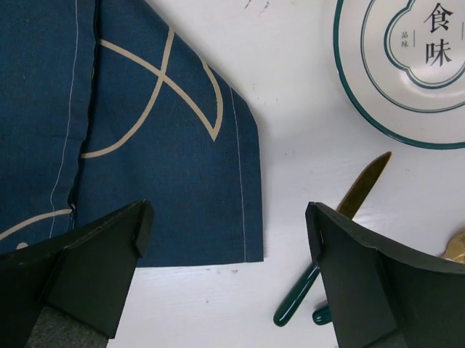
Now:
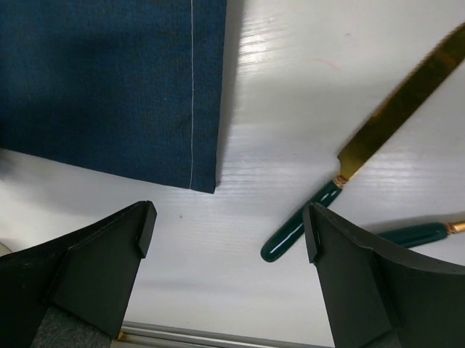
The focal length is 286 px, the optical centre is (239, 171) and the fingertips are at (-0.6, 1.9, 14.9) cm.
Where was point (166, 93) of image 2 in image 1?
[223, 197]
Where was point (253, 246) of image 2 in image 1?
[266, 316]
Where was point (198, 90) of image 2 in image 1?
[246, 191]
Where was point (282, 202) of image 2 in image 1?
[288, 277]
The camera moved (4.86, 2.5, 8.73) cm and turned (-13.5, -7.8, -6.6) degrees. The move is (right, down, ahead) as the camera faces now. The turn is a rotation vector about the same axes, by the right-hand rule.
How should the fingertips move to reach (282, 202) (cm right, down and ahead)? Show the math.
Match in image 1: (288, 277)
Lens distortion: small
Without the rotation = (288, 277) rotated by (13.5, 7.8, 6.6) degrees = (317, 214)
Shift in x = 317 - 282 = 35 px
Pixels from centre = 317 - 239 = 78 px
Depth = (focal length · move right - pixels from centre · move ahead) / shift = (286 · 4.86 - 78 · 8.73) / 35 = (1389.96 - 680.94) / 35 = 709.02 / 35 = 20.3 cm
Right of the camera = (x - centre x) · depth / focal length = (282 - 239) · 20.3 / 286 = 3.1 cm
Down from the camera = (y - centre y) · depth / focal length = (202 - 171) · 20.3 / 286 = 2.2 cm
Offset = (right, down, depth) - fingertips = (3.1, 2.2, 20.3) - (-0.6, 1.9, 14.9) = (3.7, 0.3, 5.4) cm
Is that point where the fingertips would close? no
